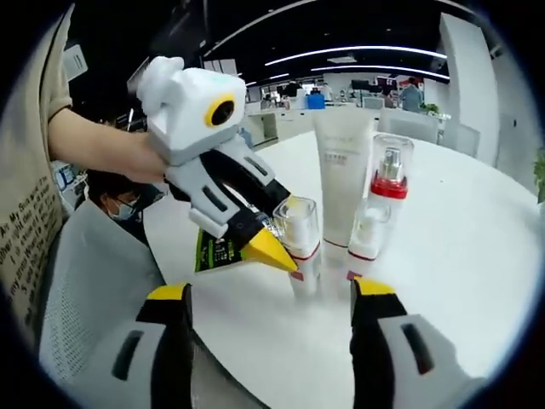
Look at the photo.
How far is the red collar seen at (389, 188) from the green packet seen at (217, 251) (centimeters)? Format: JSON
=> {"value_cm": 25.5}
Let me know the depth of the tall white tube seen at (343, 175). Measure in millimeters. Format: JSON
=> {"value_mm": 163}
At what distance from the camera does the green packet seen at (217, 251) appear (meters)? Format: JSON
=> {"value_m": 0.275}
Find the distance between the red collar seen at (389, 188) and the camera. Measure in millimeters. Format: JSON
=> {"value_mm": 130}
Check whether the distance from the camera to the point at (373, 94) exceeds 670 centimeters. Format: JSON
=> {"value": false}
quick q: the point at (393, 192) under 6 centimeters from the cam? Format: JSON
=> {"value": false}
